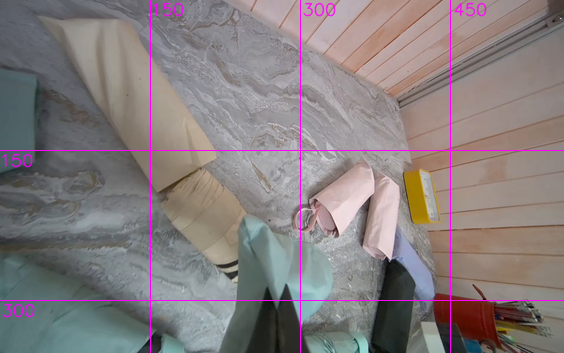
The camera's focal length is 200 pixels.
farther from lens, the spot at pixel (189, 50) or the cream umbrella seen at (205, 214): the spot at pixel (189, 50)
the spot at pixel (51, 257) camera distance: 163 millimeters
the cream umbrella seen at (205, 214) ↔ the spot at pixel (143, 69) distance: 151 millimeters
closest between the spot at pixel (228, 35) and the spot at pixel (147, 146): the spot at pixel (147, 146)
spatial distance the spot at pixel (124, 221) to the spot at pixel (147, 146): 73 millimeters
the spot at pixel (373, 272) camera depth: 403 millimeters
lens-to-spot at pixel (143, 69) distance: 200 millimeters
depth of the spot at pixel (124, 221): 195 millimeters
